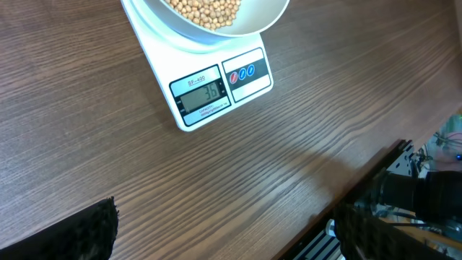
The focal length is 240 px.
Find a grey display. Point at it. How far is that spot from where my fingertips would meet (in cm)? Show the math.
Where the fingertips would meet: at (229, 213), depth ≈ 9.5 cm
Grey display: at (206, 94), depth ≈ 28.2 cm
Ahead = object depth - fingertip depth = 28.2 - 9.5 = 18.7 cm
Right of the fingertips ≈ -2.9 cm
Down from the fingertips ≈ -7.8 cm
Total distance = √(ahead² + right² + down²) = √(18.7² + (-2.9)² + (-7.8)²) = 20.5 cm
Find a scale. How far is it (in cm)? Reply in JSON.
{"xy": [212, 76], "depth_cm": 28.3}
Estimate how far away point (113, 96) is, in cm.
25.1
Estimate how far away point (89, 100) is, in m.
0.24
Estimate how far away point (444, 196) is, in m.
0.35
